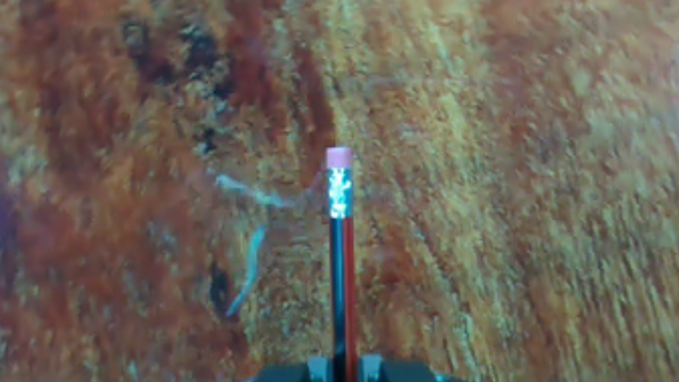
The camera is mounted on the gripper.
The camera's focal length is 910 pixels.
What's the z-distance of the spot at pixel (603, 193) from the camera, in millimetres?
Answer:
329 millimetres
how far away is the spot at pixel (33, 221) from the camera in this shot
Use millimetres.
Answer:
336 millimetres
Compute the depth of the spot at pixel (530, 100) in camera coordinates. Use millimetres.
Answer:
326 millimetres
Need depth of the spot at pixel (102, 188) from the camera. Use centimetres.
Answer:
33.4 centimetres
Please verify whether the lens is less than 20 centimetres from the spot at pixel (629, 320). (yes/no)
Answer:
no
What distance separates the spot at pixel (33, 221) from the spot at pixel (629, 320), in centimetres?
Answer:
21.9 centimetres
